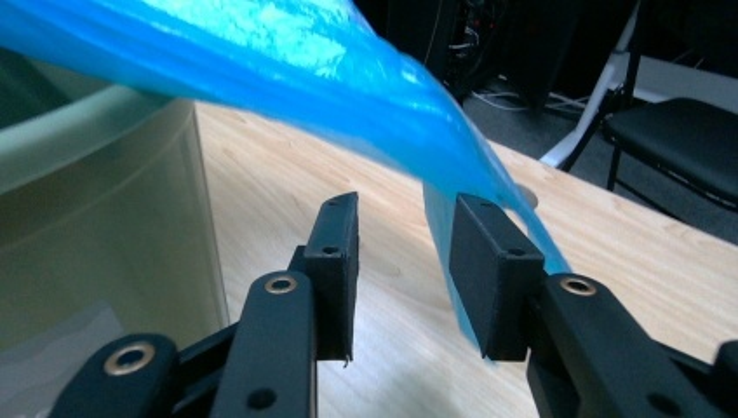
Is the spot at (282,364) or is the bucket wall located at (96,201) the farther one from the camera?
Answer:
bucket wall located at (96,201)
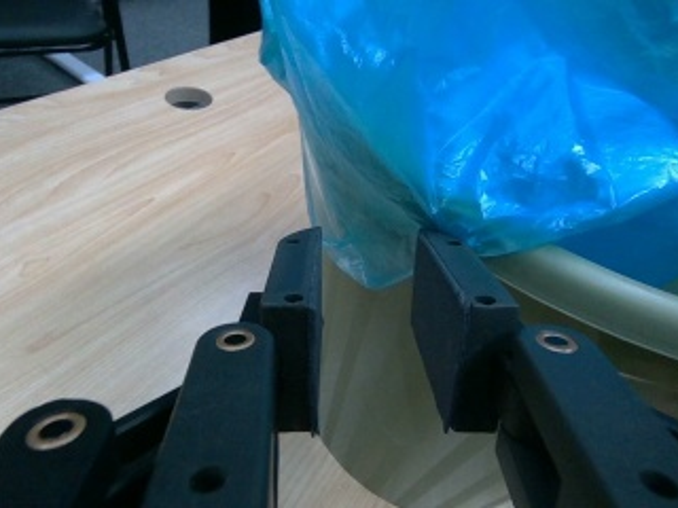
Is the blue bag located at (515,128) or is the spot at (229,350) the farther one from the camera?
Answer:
blue bag located at (515,128)
